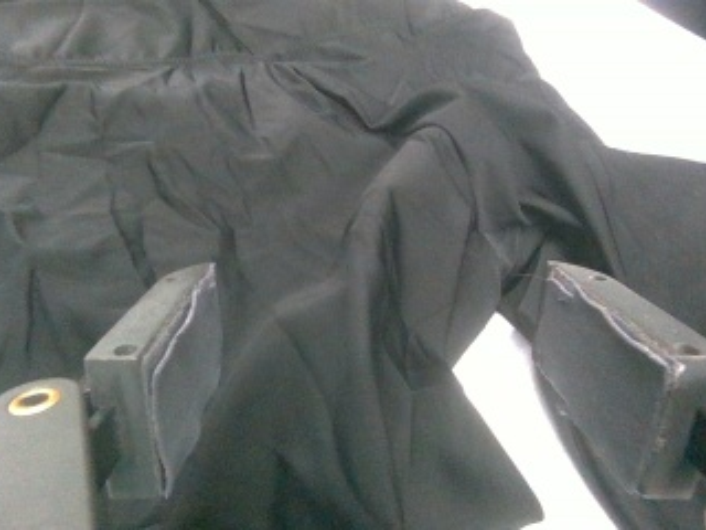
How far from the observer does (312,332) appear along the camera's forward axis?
16.4 centimetres

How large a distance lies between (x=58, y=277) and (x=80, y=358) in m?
0.032

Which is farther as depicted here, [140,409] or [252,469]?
[252,469]

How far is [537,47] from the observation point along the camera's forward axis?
0.336 m

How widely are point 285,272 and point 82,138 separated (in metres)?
0.106

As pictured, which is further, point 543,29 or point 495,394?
point 543,29

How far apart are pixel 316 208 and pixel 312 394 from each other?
8.3cm

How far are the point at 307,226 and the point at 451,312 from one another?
6.7 cm

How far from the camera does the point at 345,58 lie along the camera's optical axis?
0.275 metres

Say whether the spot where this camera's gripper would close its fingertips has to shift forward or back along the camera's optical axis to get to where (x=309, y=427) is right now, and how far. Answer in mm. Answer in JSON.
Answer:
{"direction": "forward", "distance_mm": 34}

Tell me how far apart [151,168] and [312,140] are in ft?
0.246

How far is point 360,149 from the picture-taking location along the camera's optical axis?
0.233 meters

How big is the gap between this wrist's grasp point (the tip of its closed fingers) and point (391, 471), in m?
0.066

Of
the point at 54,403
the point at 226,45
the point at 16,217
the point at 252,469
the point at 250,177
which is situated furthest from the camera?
the point at 226,45

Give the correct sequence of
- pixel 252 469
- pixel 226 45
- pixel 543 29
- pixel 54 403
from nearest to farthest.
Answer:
pixel 54 403 → pixel 252 469 → pixel 226 45 → pixel 543 29

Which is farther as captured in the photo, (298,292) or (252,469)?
(298,292)

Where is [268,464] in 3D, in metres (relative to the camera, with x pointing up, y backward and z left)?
(-0.059, -0.141, 0.025)

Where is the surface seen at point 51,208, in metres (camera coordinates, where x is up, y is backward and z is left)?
(0.021, -0.173, 0.112)

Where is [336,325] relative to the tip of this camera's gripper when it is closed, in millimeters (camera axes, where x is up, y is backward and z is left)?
(-14, -55, 10)

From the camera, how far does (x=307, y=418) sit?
149 millimetres

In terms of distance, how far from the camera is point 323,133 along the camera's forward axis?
233mm

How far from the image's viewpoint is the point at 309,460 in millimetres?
143

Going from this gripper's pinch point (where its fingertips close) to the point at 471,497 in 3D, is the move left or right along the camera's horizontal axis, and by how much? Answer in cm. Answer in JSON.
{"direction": "right", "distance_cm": 3.2}

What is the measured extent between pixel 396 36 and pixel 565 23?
15.4 centimetres

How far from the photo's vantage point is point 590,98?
314 millimetres

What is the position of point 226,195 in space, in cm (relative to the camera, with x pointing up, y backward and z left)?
(2.9, -19.6, 5.3)

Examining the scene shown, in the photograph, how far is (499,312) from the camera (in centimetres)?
18.8
